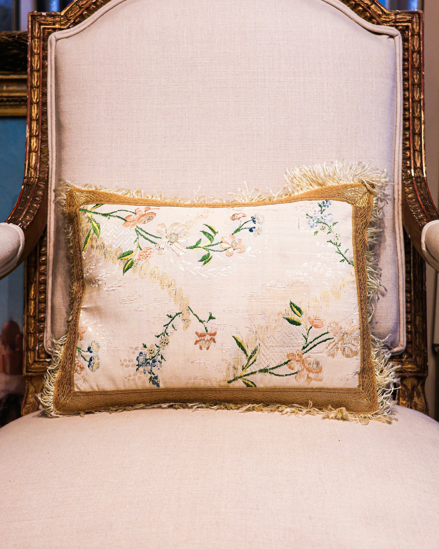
The camera is separated from the rectangular lumbar pillow by 86 cm.
The rectangular lumbar pillow at (221, 305) and the surface at (60, 283) are 31 cm apart.
The 3D distance between the surface at (326, 347) and the surface at (261, 451) comes to 18 cm.
The range from the camera to the surface at (326, 347) is 87 cm.
